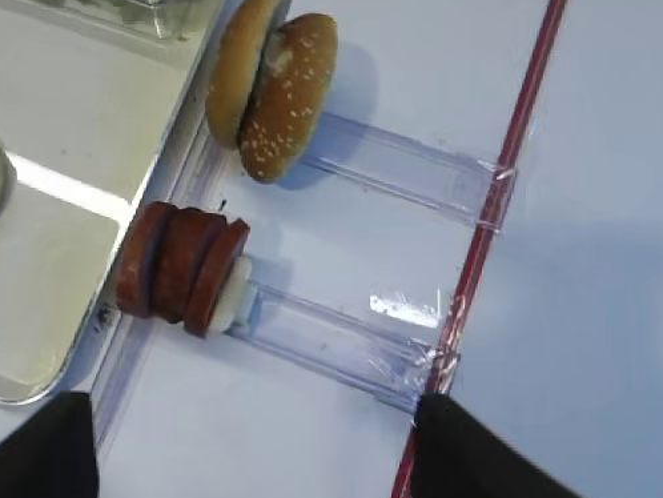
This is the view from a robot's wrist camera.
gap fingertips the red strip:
12.4 in
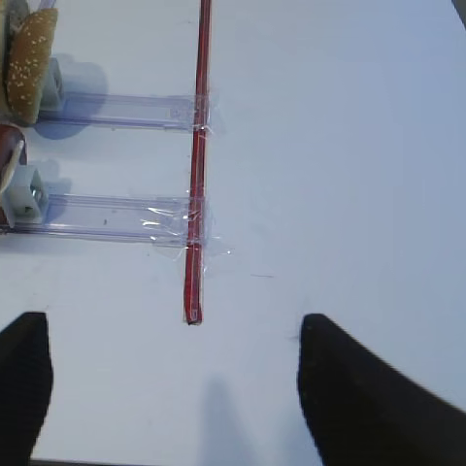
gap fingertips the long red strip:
7.7 in
